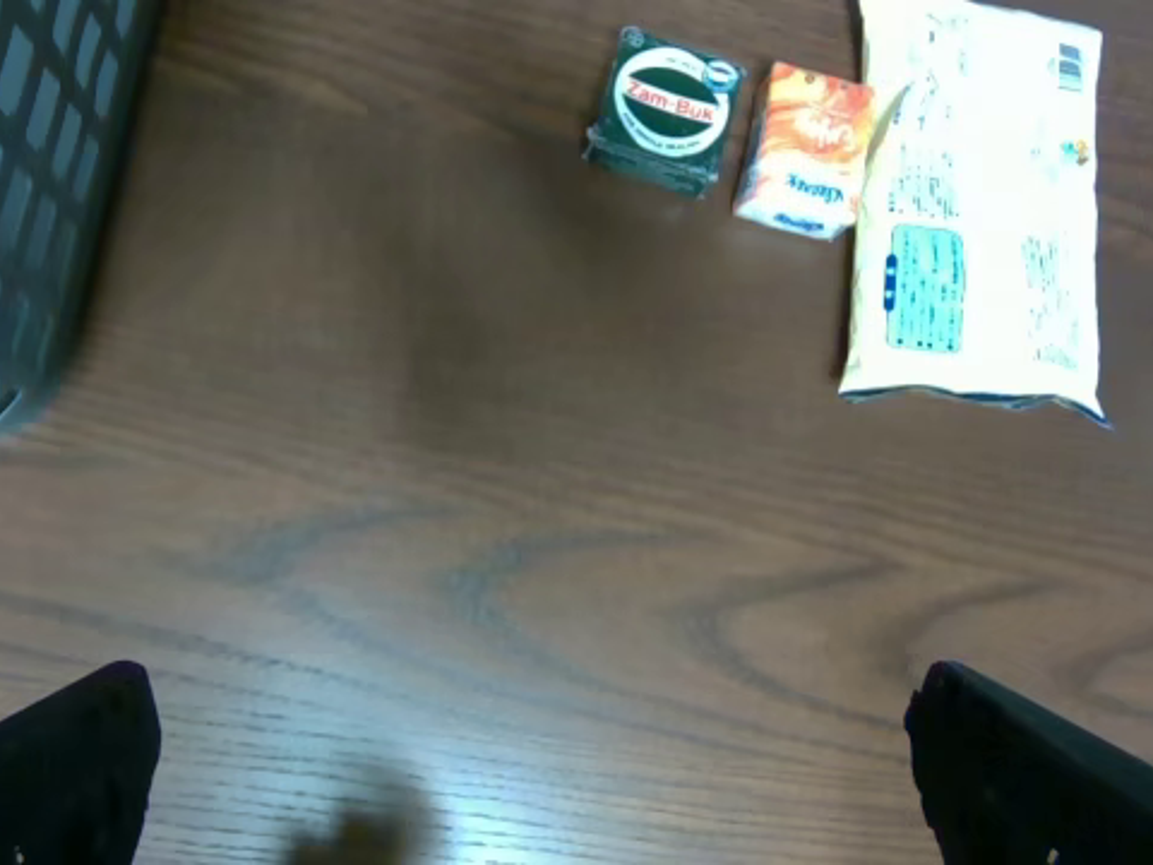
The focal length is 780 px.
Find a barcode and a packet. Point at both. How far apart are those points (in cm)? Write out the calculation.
Barcode: at (1067, 63), depth ≈ 37.7 cm
Packet: at (978, 215), depth ≈ 36.3 cm
Offset in the image plane ≈ 9.4 cm
Depth offset = 37.7 - 36.3 = 1.4 cm
Total distance = √(offset in the image plane² + depth offset²) = √(9.4² + 1.4²) = 9.5 cm
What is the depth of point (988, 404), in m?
0.388
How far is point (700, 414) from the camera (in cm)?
37.0
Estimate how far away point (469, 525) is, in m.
0.351
